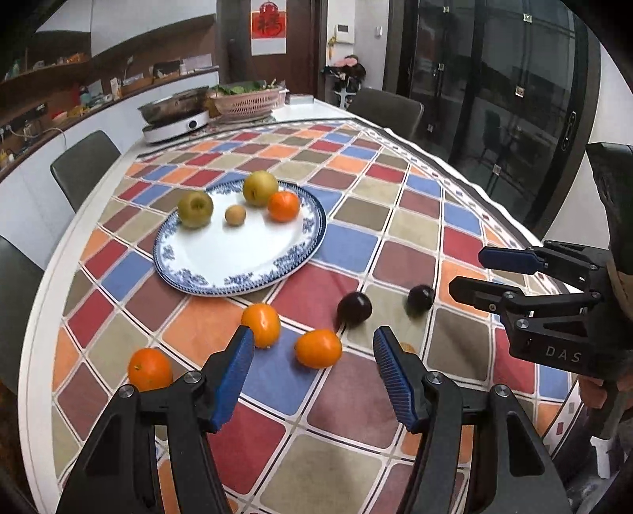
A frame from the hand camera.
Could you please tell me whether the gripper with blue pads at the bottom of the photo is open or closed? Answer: It is open.
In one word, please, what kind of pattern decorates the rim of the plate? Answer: Floral
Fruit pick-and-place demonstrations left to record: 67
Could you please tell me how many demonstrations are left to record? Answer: 67 demonstrations
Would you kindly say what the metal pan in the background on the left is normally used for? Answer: It is normally used for cooking food.
depth of the blue-rimmed white plate at <237, 257> Answer: Approx. 25.9 cm.
